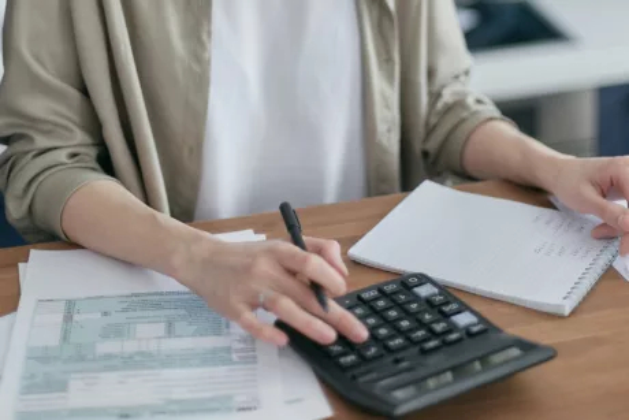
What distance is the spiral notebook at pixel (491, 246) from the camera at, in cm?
roughly 133.1 centimetres
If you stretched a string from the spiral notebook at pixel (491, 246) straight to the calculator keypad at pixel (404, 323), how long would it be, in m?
roughly 0.186 metres
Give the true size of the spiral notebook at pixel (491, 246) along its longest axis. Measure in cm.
roughly 20.6 centimetres
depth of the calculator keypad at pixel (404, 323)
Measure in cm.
roughly 117.5 centimetres
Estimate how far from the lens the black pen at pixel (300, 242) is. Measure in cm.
roughly 122.1 centimetres
